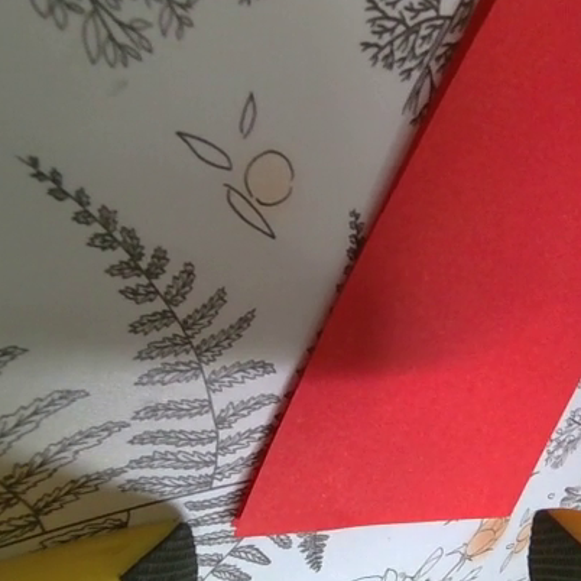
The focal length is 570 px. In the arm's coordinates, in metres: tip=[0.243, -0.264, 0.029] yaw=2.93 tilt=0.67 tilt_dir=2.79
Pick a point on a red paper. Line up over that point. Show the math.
Red paper: at (580, 112)
Where the gripper would land: (304, 479)
Offset right in the picture ≈ 0.064 m
Offset up in the picture ≈ 0.058 m
Picture right, in the arm's axes = (cos(yaw), sin(yaw)) = (cos(2.93), sin(2.93)) = (-0.978, 0.210)
Picture up, in the arm's axes = (-sin(yaw), cos(yaw)) = (-0.210, -0.978)
Move = offset right · picture right + offset up · picture up = 0.064 · (-0.978, 0.210) + 0.058 · (-0.210, -0.978) = (-0.075, -0.043) m
Target = tip + move = (0.243, -0.264) + (-0.075, -0.043) = (0.168, -0.307) m
Distance to move = √((-0.075)² + (-0.043)²) = 0.086 m
Lined up already (within 0.02 m)? 0.086 ≥ 0.02, so no
